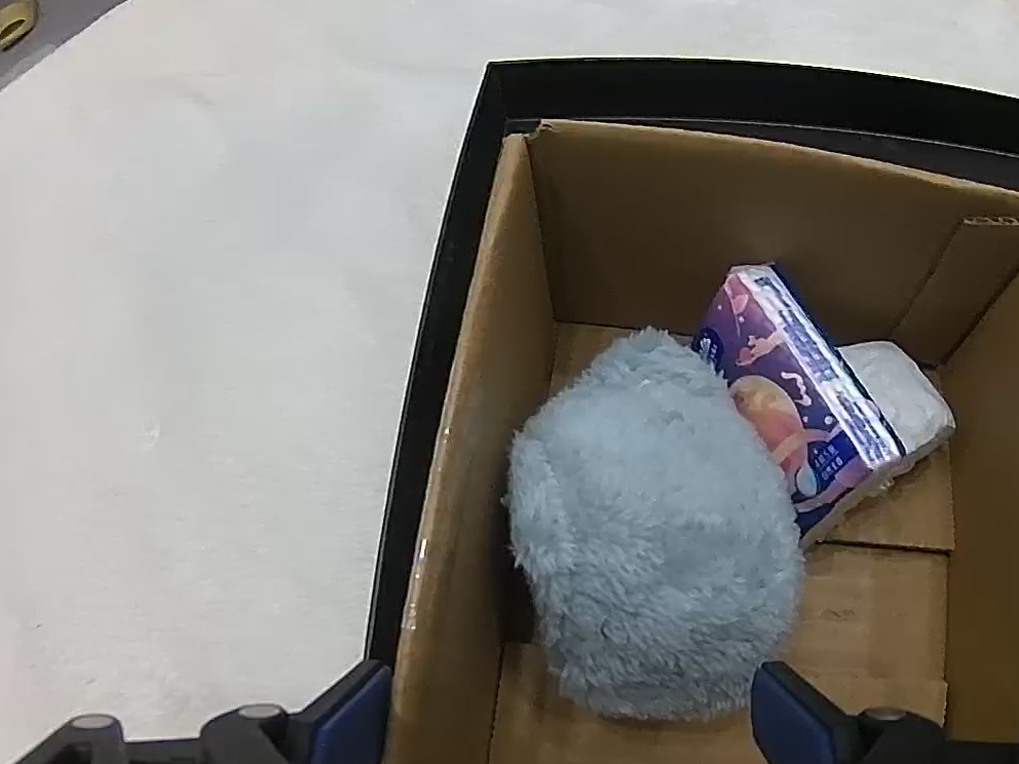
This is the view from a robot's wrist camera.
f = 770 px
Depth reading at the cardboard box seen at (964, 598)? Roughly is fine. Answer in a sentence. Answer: Seen from the camera, the cardboard box seen at (964, 598) lies at a depth of 21 centimeters.
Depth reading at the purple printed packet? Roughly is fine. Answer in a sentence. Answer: Seen from the camera, the purple printed packet lies at a depth of 19 centimeters.
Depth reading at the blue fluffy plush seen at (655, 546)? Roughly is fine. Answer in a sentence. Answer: Seen from the camera, the blue fluffy plush seen at (655, 546) lies at a depth of 16 centimeters.
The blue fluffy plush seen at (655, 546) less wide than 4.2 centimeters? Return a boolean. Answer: false
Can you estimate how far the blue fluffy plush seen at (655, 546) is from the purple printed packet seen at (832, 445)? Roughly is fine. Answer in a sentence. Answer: The distance of the purple printed packet seen at (832, 445) from the blue fluffy plush seen at (655, 546) is about 6 centimeters.
